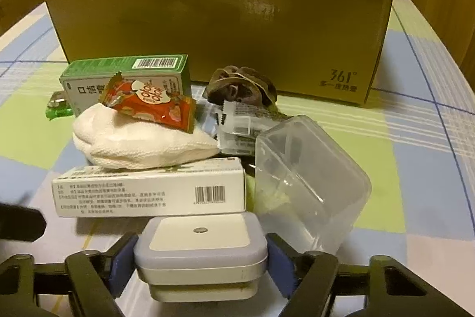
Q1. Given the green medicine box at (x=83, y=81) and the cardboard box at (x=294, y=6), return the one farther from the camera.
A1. the green medicine box

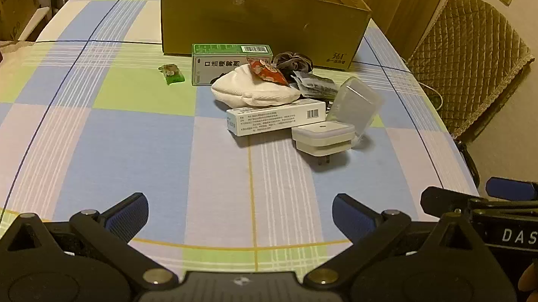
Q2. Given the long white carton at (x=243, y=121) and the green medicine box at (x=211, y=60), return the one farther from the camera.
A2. the green medicine box

